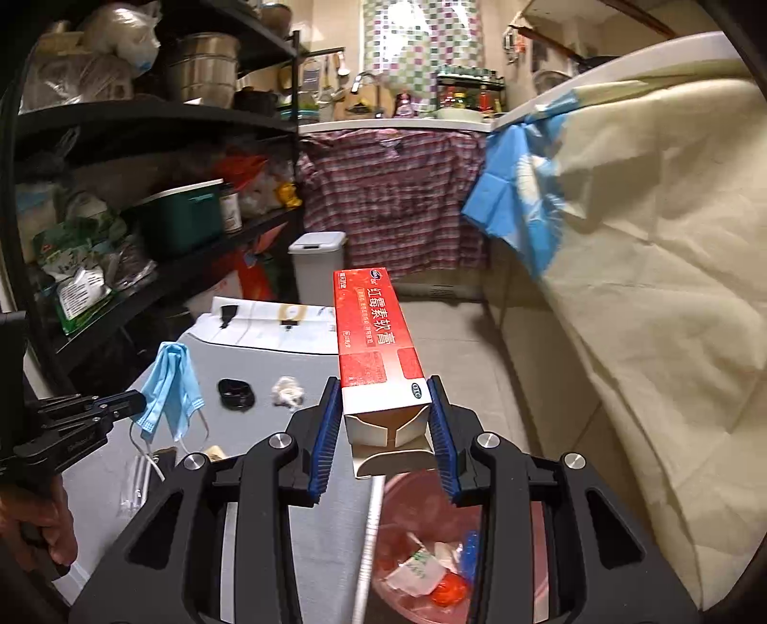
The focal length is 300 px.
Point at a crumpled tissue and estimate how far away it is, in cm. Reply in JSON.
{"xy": [288, 390], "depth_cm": 40.9}
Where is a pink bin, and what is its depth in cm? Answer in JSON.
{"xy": [412, 509], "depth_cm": 37.8}
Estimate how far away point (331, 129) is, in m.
1.050
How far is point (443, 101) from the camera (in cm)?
129.7
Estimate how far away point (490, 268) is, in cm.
115.3
